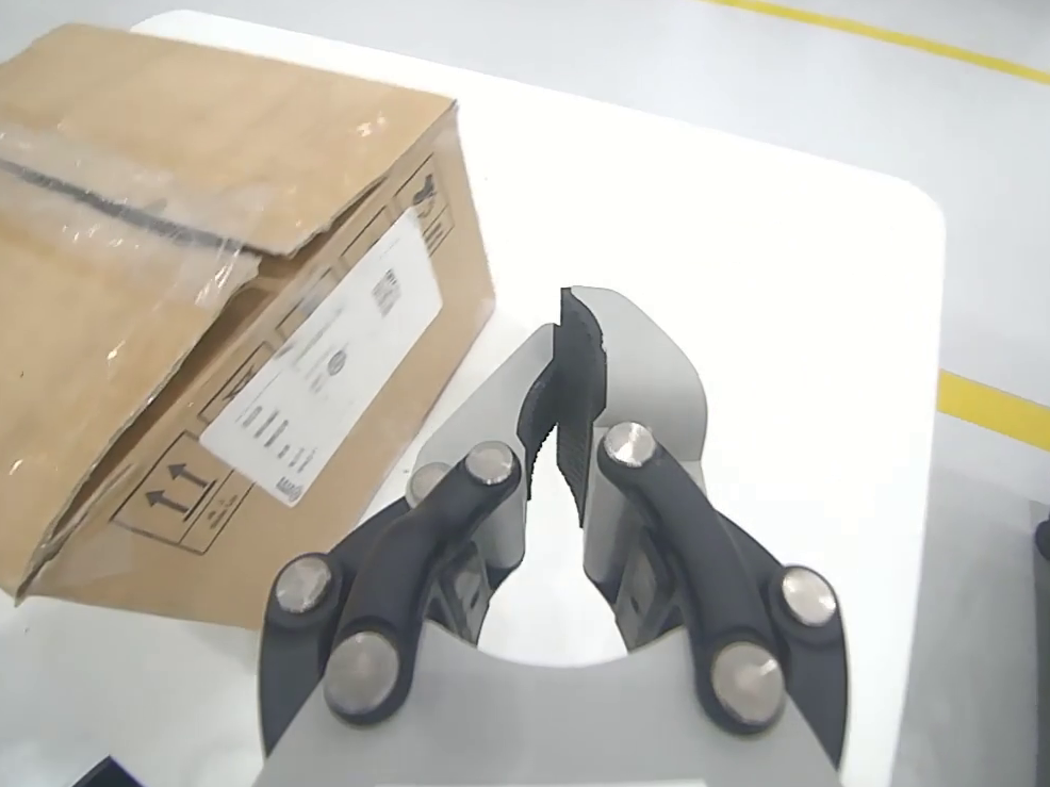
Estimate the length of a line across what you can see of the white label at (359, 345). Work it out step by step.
Real size: about 12.9 cm
Endpoints: (244, 474), (432, 265)
Size in the image = sqrt((432 - 244)^2 + (474 - 265)^2) = 281 px
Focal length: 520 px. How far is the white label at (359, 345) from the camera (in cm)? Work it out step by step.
Depth = focal length * real size / size in the image = 520 * 12.9 / 281 = 23.9 cm
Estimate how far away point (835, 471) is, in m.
0.309
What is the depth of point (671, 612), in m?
0.079
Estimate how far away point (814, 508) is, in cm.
29.7
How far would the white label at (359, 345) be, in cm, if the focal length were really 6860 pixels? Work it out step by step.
Depth = focal length * real size / size in the image = 6860 * 12.9 / 281 = 314.9 cm
